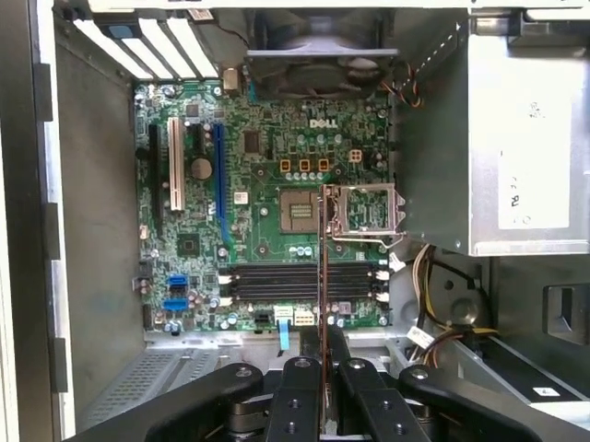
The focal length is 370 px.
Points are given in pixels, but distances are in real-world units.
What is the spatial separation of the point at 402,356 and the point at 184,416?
275 millimetres

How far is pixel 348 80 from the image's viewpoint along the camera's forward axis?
0.262 m

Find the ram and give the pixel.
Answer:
(324, 268)

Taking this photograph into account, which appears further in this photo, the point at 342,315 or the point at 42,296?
the point at 342,315

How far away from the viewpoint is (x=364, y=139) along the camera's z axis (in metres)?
0.353

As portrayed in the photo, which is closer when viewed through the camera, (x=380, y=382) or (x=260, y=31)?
(x=380, y=382)

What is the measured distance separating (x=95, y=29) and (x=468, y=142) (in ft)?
0.843

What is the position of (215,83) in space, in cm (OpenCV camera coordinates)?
(-7.8, -13.7, 35.0)

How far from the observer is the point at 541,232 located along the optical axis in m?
0.217

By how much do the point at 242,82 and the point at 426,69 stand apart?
16.6cm

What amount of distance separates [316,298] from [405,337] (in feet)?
0.333

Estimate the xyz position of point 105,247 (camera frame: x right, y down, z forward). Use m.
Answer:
(-0.157, 0.018, 0.298)

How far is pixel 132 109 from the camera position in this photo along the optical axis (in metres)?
0.346

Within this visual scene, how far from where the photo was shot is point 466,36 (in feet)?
0.691

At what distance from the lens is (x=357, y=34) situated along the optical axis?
21.2 centimetres

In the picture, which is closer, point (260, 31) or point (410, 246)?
point (260, 31)

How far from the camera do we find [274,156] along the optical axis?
1.157ft

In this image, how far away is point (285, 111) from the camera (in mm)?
351
